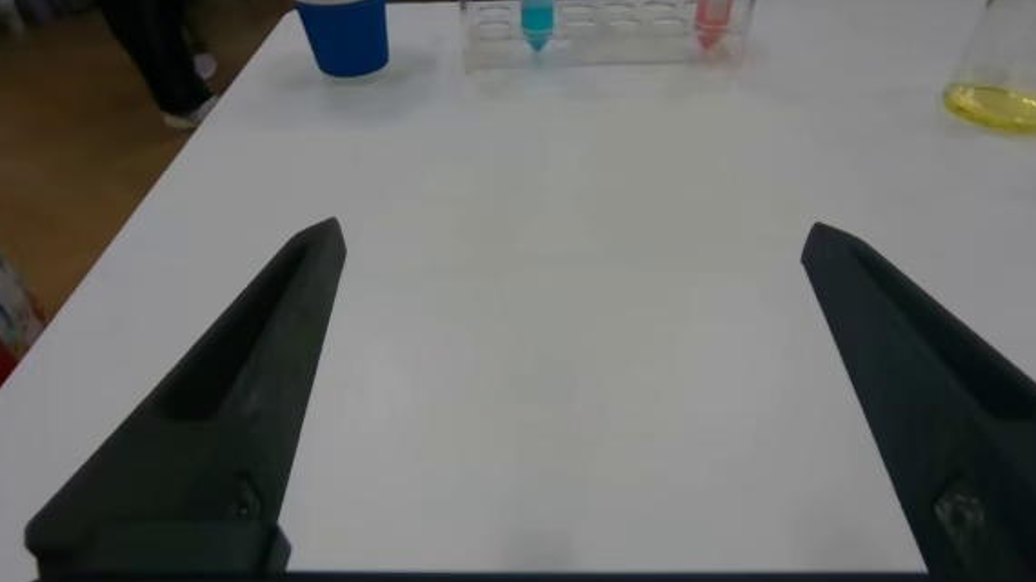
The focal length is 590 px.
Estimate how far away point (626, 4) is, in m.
0.564
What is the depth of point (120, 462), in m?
0.086
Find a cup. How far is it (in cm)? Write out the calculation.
Position in the image: (342, 48)
Edges: (298, 12), (383, 7)
Apparent size = √((383 - 298)² + (12 - 7)²) = 85 px
True size ≈ 6.4 cm
Depth = focal length · true size / apparent size = 590 · 6.4 / 85 = 44.4 cm
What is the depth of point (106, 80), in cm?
211.1
